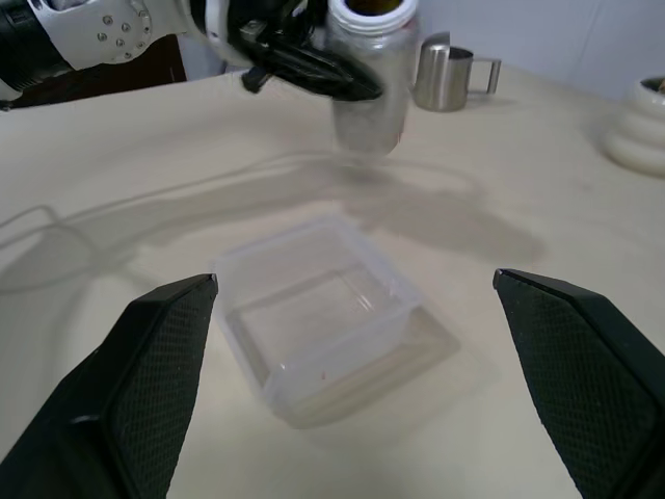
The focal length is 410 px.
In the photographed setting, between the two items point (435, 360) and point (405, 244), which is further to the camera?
point (405, 244)

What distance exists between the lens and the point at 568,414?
0.07m

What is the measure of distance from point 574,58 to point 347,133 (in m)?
0.57

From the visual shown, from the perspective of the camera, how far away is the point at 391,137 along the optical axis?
320mm

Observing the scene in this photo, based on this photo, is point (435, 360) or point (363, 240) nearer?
point (435, 360)

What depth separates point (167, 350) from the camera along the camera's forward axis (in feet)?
0.24

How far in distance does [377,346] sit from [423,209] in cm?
17.6

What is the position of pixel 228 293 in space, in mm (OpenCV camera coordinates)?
(-71, 33, 300)

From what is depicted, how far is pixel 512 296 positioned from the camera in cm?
9.6

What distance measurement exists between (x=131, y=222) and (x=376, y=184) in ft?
0.79

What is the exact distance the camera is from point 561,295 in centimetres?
7.7

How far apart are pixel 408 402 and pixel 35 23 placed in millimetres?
325

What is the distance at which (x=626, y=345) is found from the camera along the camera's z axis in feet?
0.21

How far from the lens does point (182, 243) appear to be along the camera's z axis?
0.35 metres

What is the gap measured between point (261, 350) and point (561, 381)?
0.20 meters

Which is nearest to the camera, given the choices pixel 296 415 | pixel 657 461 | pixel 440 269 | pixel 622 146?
pixel 657 461

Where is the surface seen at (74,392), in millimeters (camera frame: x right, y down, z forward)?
(-36, 21, 58)

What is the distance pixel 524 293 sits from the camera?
3.58 inches

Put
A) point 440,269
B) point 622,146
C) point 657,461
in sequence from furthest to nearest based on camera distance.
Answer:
point 622,146, point 440,269, point 657,461

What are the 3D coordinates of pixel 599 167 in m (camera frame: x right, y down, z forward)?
(0.309, -0.091, 0.458)

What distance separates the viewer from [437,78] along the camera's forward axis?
1.857 ft

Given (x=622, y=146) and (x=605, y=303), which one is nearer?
(x=605, y=303)

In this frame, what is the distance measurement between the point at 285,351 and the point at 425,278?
124mm
